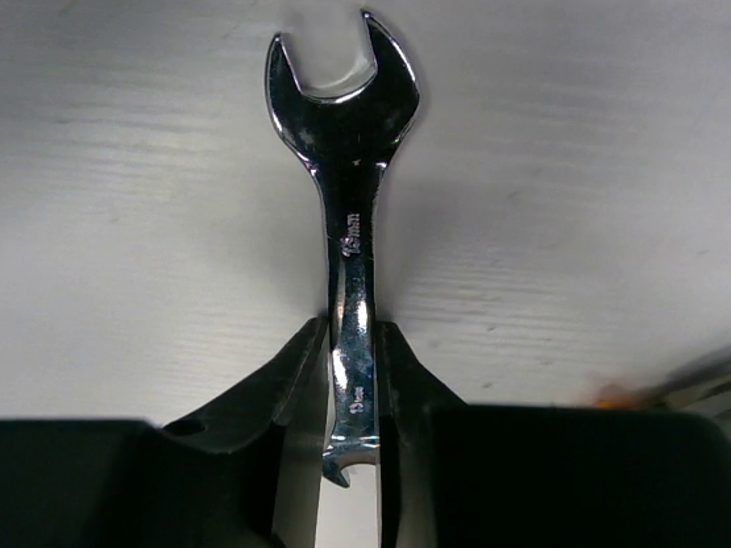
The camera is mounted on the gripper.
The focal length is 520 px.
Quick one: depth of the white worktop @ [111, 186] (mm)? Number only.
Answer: 125
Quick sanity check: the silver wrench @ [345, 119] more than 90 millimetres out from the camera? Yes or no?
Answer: yes
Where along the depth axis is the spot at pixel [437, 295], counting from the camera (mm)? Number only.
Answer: 141
